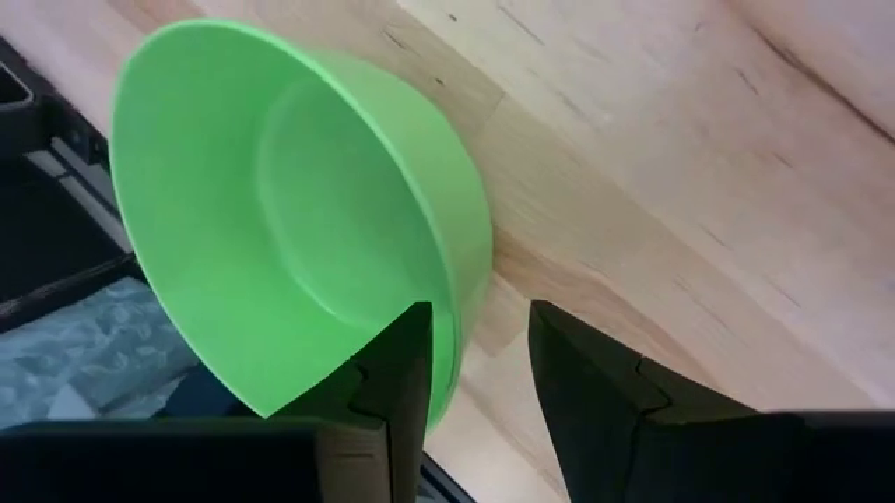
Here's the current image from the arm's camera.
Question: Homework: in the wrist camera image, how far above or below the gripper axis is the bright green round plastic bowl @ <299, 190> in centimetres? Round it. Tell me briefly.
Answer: Target offset 2 cm up.

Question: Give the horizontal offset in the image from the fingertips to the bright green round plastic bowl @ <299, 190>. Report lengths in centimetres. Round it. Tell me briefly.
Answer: Approximately 6 cm to the left.

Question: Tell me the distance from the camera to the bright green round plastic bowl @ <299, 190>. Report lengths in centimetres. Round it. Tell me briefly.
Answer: I'd estimate 16 cm.

